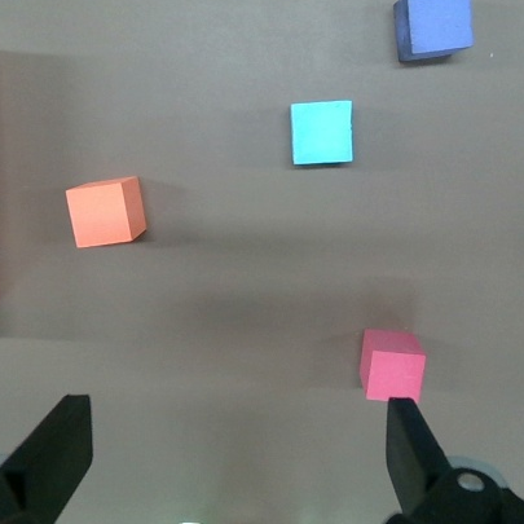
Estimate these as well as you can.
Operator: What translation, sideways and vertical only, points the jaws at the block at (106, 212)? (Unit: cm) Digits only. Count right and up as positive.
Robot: -16.2, +3.7
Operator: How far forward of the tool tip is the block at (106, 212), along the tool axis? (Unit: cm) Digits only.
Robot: 35.8
